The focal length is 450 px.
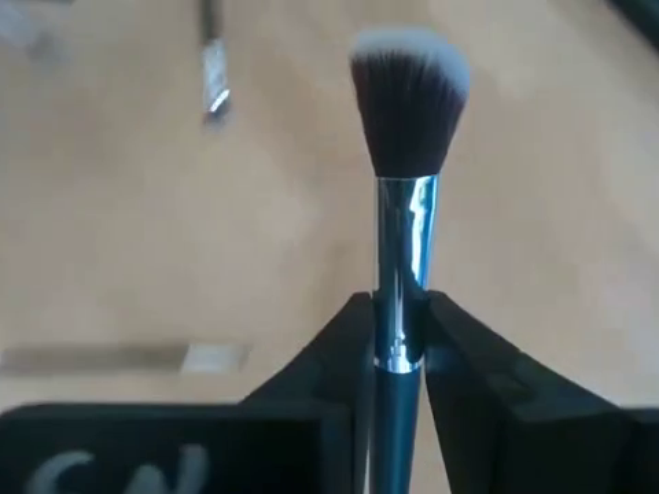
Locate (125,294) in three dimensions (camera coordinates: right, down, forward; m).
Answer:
(-0.125, 0.029, 0.279)

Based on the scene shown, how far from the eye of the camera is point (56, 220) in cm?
28.8

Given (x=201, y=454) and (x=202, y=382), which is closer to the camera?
(x=201, y=454)

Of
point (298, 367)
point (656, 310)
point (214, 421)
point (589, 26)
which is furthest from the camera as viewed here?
point (589, 26)

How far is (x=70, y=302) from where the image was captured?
10.99 inches

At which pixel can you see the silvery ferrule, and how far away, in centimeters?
(407, 240), 9.7 centimeters

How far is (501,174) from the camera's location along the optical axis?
28.6 centimetres

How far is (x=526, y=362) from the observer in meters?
0.069

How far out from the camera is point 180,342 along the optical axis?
0.897 ft

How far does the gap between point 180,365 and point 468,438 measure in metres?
0.229

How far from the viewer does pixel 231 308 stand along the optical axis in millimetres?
276

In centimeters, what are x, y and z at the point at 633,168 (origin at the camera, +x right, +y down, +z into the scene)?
(20.4, -5.3, 28.4)

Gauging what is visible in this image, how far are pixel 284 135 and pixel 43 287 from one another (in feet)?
0.581

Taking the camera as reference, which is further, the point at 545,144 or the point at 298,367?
the point at 545,144

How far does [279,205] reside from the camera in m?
0.287

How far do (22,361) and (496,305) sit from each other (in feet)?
0.947

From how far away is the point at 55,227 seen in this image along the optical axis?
287 mm

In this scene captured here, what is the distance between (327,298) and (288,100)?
13.5cm
